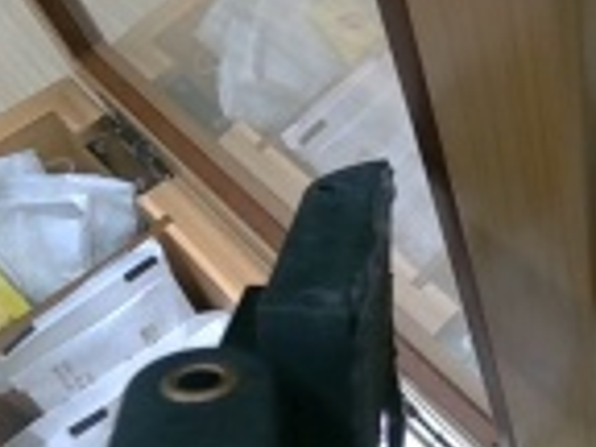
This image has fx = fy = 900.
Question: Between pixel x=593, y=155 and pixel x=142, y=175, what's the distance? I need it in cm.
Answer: around 22 cm

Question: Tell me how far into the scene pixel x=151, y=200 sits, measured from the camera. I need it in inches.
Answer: around 11 in

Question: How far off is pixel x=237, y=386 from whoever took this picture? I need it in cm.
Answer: around 7 cm

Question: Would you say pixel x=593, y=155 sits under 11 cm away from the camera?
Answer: yep

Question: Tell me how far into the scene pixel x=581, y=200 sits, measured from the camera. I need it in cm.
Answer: around 8 cm

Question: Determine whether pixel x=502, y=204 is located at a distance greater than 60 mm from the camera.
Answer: yep

